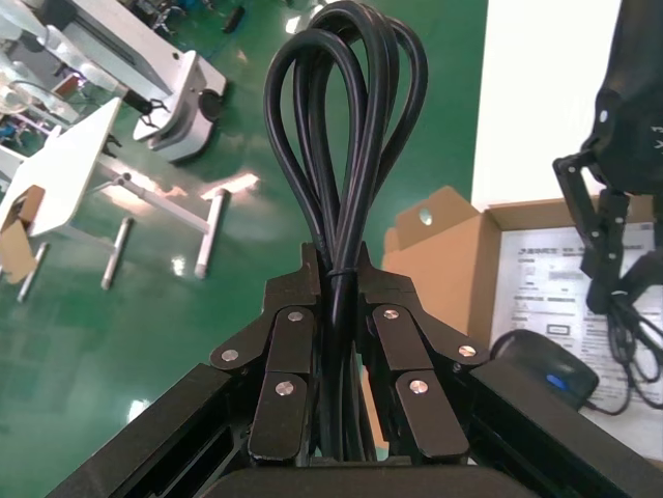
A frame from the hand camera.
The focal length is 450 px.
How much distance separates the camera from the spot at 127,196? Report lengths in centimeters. 279.5cm
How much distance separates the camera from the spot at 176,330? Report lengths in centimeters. 202.1cm
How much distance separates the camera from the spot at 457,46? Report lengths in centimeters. 184.7cm
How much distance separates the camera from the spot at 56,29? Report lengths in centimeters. 186.3cm
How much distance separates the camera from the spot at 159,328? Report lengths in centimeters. 209.5cm
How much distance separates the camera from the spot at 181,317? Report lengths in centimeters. 203.9cm
